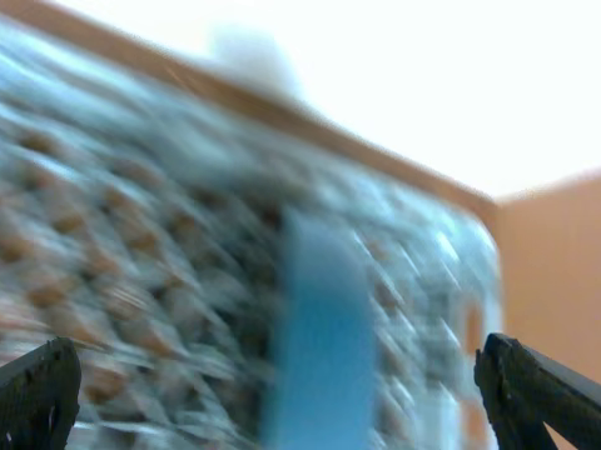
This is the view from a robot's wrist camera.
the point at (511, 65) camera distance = 366 mm
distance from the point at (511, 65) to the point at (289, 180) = 218 mm
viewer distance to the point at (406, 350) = 437 mm
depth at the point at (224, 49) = 368 mm
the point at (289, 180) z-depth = 358 mm
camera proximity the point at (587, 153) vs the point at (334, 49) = the point at (334, 49)
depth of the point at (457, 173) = 569 mm
